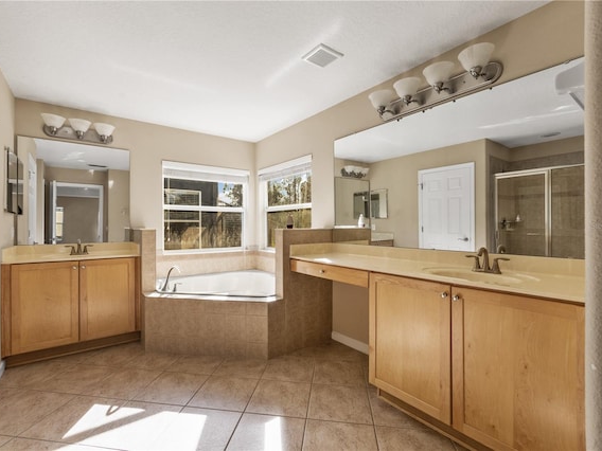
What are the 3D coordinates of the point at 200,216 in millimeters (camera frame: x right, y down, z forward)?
(-1320, -118, 3982)

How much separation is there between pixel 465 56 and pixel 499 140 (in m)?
0.56

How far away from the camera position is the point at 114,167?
3243mm

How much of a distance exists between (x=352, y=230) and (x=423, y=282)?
129 centimetres

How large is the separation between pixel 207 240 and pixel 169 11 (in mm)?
2749

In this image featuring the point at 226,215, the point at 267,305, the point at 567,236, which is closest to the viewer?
the point at 567,236

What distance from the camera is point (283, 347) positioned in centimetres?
268

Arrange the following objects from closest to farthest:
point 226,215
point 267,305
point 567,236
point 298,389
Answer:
1. point 567,236
2. point 298,389
3. point 267,305
4. point 226,215

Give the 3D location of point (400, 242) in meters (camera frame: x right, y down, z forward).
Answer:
(0.79, 0.14, 2.50)

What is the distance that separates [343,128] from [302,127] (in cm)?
68

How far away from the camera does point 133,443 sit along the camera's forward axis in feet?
5.20

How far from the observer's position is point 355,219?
114 inches

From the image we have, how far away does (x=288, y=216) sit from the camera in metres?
3.90

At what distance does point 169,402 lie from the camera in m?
1.94

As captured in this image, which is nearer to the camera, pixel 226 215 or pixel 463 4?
pixel 463 4

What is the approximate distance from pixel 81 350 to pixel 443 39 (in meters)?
3.80

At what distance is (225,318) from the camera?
2626 mm

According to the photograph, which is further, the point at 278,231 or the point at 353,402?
the point at 278,231

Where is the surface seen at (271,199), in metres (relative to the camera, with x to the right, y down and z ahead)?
(-0.41, -0.36, 4.23)

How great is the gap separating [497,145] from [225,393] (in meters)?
2.40

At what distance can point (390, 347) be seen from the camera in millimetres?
1879

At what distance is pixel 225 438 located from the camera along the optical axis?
1.62 metres

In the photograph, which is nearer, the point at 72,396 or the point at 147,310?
the point at 72,396
